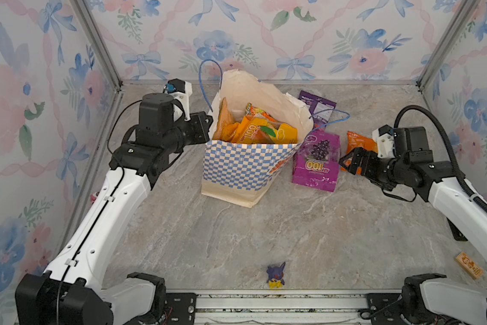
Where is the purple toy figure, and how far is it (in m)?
(275, 274), 0.758 m
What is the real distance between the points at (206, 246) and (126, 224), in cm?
40.2
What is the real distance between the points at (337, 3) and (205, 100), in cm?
55.4
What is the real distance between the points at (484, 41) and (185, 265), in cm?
106.5
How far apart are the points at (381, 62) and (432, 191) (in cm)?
71.9
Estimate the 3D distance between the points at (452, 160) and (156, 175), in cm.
53.1
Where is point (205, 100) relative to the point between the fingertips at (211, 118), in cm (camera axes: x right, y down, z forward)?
-1.3, -4.3, -1.1
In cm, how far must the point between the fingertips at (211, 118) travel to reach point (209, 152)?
8.7
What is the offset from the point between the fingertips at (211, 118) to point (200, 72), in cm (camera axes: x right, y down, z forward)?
-2.1, -10.5, -4.3
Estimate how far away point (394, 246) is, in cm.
85.2
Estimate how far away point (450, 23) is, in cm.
105.9
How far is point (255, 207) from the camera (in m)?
0.917
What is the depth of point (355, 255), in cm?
83.8
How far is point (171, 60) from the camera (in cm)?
119.0
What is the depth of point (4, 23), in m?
0.689
